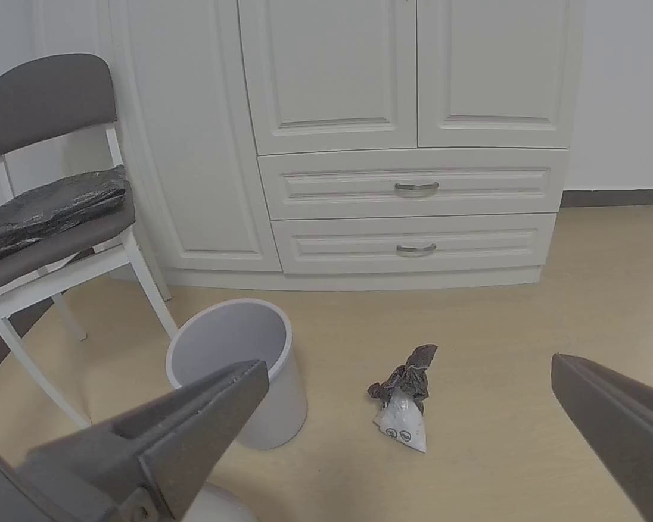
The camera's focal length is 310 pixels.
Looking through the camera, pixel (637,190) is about 1028 millimeters away.
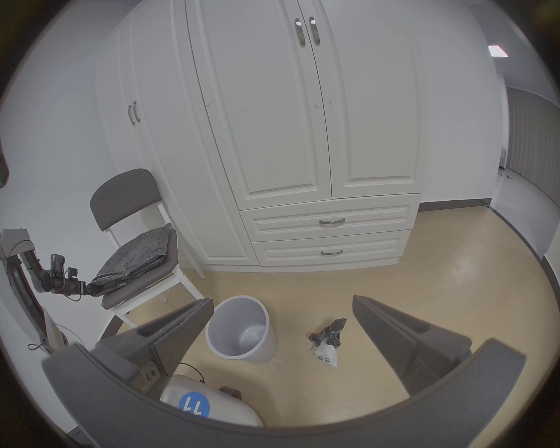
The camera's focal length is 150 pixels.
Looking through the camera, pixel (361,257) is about 724 millimeters away.
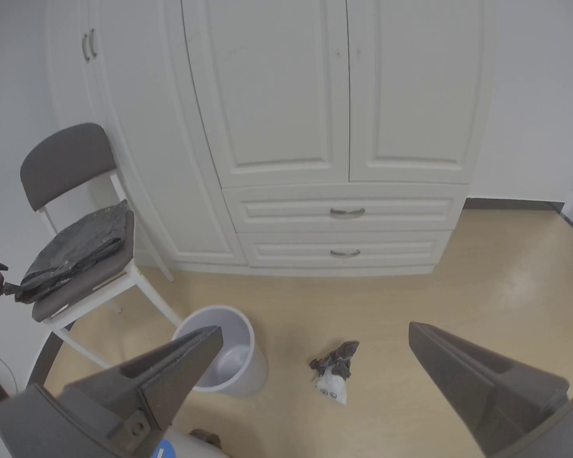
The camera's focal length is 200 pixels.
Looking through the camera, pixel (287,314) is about 746 millimeters away.
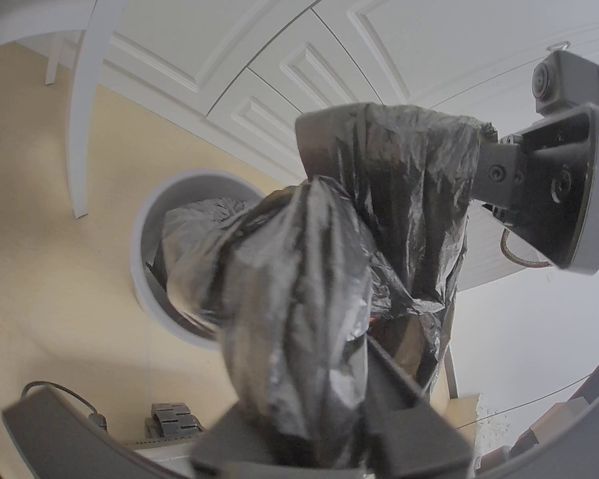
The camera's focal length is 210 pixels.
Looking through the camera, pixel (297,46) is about 332 millimeters away.
